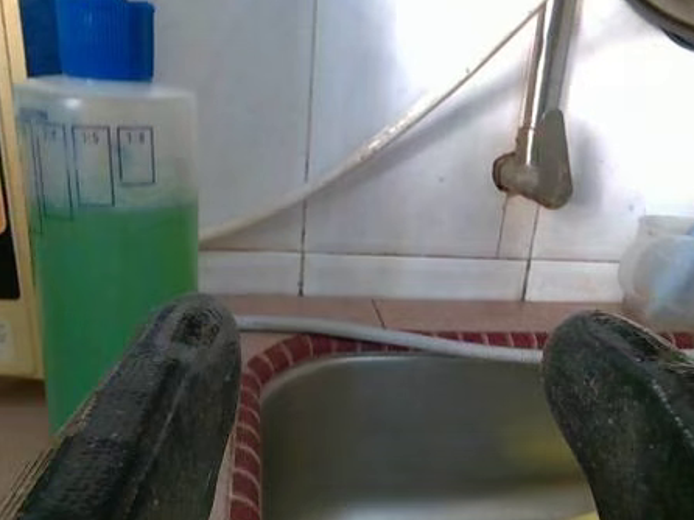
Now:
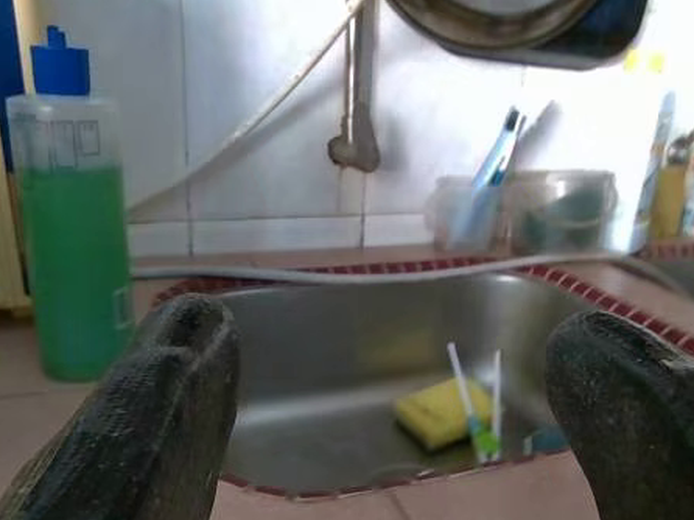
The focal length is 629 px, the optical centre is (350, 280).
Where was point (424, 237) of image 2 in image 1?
[613, 294]
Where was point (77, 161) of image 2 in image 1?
[114, 192]
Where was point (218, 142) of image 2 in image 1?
[350, 153]
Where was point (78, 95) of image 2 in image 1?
[132, 81]
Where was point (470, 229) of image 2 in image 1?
[684, 294]
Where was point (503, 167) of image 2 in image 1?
out of view
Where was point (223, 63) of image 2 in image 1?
[366, 47]
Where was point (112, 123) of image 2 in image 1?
[182, 131]
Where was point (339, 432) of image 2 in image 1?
out of view
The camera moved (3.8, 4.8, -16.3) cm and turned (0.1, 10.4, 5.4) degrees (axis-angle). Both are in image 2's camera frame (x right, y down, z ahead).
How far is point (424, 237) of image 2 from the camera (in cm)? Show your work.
In image 1: (613, 294)
Lens distortion: small
Corrected for the turn = (613, 294) rotated by (-0.1, -10.4, -5.4) degrees = (487, 276)
Parallax in x = 487 - 424 = 63 px
Pixels from centre = 487 - 350 = 137 px
Depth = (focal length * move right - pixels from centre * move ahead) / parallax = (629 * 3.8 - 137 * (-16.3)) / 63 = (2390.2 - (-2233.1)) / 63 = 4623.3 / 63 = 73.4 cm
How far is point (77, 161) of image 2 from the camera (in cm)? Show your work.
In image 1: (114, 192)
Lens distortion: small
Corrected for the turn = (114, 192) rotated by (-0.1, -10.4, -5.4) degrees = (-35, 215)
Parallax in x = -35 - 77 = -112 px
Pixels from centre = -35 - 350 = -385 px
Depth = (focal length * move right - pixels from centre * move ahead) / parallax = (629 * 3.8 - (-385) * (-16.3)) / (-112) = (2390.2 - 6275.5) / (-112) = -3885.3 / (-112) = 34.7 cm
